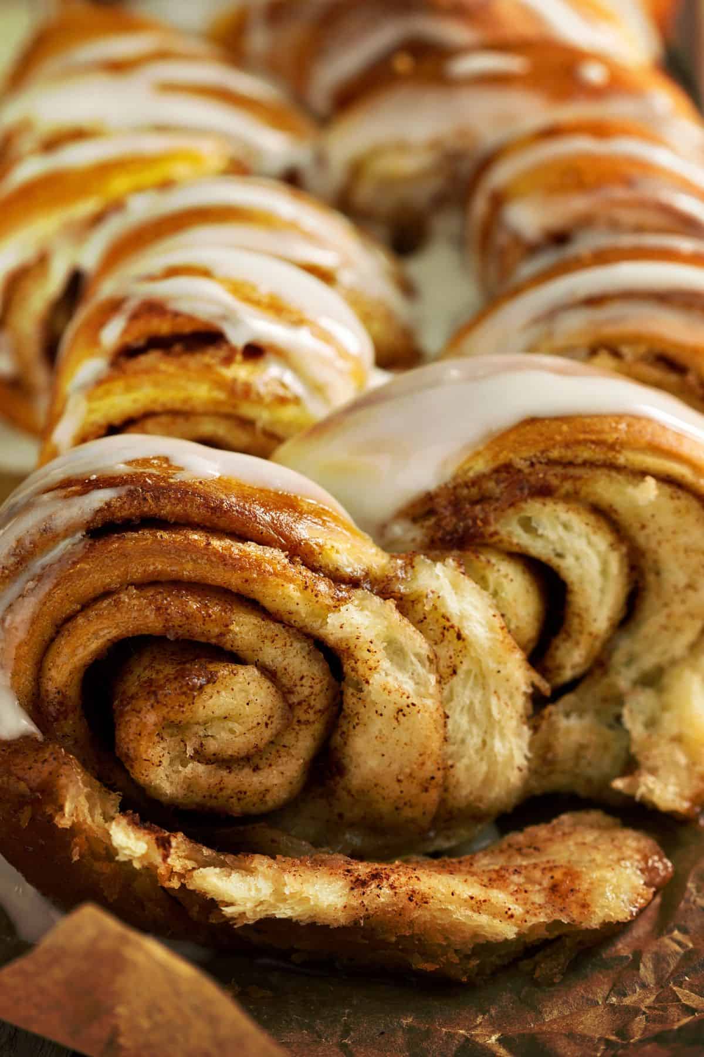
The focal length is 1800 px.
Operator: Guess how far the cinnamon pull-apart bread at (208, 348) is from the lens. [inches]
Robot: 15.8 inches
